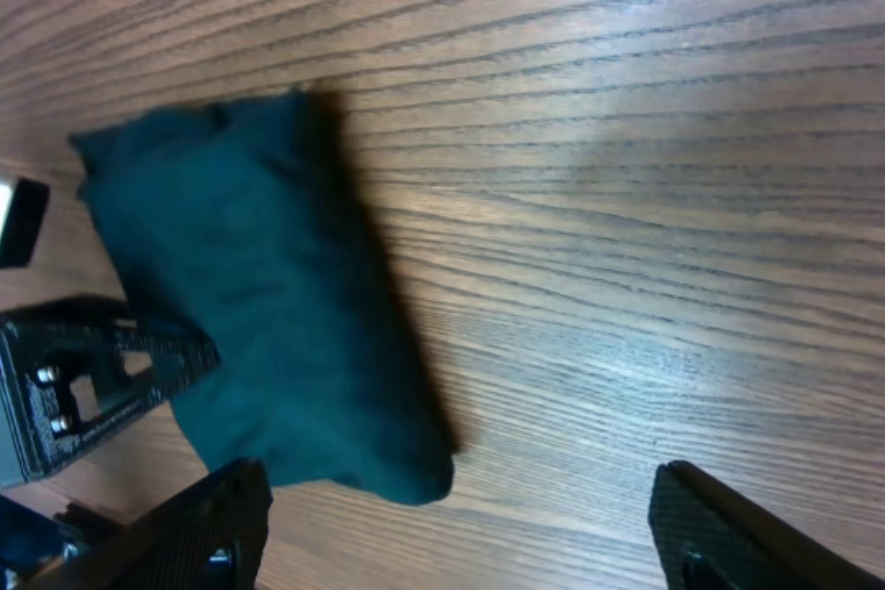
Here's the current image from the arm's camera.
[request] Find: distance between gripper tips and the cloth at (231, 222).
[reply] ~17.3 cm.
